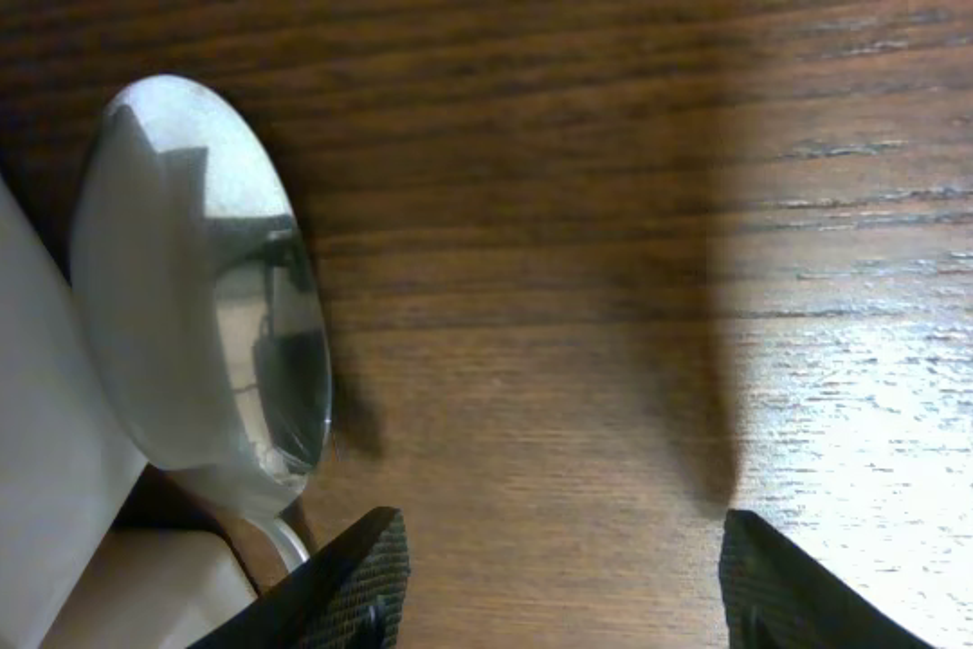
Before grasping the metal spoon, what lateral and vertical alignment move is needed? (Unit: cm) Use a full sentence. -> The sideways and vertical offset from the gripper's axis to the metal spoon is 5.0 centimetres to the left and 4.1 centimetres up.
